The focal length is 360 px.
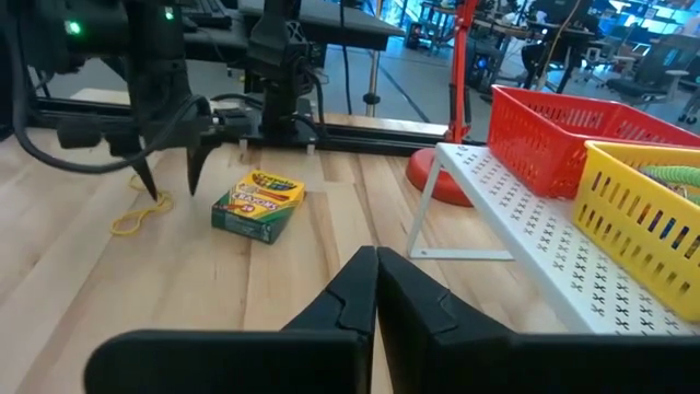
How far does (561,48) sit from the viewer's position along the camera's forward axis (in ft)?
12.600

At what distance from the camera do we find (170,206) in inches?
16.18

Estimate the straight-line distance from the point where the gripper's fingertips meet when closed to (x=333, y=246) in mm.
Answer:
293

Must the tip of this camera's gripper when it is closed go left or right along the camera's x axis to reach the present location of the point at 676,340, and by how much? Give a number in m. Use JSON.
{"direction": "right", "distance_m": 0.022}

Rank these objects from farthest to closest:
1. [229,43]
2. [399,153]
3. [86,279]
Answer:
[229,43]
[399,153]
[86,279]

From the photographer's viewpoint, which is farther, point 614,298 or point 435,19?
point 435,19

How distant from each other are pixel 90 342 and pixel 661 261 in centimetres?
37.8

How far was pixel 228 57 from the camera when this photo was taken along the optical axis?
92.1 centimetres

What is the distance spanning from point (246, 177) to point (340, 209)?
125mm

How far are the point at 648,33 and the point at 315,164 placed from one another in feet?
16.561

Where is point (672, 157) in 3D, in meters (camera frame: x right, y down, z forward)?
(0.229, -0.030, 0.246)

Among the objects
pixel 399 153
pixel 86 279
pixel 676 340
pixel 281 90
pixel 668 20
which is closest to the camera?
pixel 676 340

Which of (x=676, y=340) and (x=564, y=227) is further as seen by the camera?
(x=564, y=227)

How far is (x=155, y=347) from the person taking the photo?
0.112ft

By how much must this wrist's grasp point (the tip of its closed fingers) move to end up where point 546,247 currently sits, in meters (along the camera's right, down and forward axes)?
(0.115, 0.012, 0.112)

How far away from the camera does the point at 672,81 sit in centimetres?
387.6

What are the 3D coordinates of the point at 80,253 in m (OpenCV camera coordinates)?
(-0.253, 0.051, 0.332)

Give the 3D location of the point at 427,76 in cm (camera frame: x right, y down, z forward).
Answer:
(98.0, -151.6, 432.3)

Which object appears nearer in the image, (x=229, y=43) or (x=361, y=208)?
(x=361, y=208)

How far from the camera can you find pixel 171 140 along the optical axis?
1.086ft

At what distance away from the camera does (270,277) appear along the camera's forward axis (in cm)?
34.6

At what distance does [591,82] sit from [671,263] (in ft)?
16.278

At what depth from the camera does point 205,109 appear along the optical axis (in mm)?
359

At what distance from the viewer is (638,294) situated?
0.196m

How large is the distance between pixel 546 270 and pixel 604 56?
196.34 inches

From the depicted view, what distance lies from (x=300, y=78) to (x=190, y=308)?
366 mm

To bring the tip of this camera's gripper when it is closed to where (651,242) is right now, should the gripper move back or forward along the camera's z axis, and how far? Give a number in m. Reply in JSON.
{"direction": "forward", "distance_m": 0.084}
